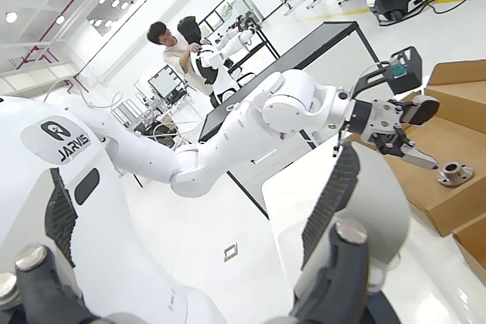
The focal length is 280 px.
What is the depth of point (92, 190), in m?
0.362
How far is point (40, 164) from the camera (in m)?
0.298
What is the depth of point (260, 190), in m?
1.313
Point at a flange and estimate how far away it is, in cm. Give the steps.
Location: (453, 174)
Opposite edges: (438, 180), (472, 168)
Size in pixels = √((472 − 438)² + (180 − 168)²) = 36 px
True size ≈ 5.9 cm
Depth = focal length × true size / size in pixels = 280 × 5.9 / 36 = 45.9 cm
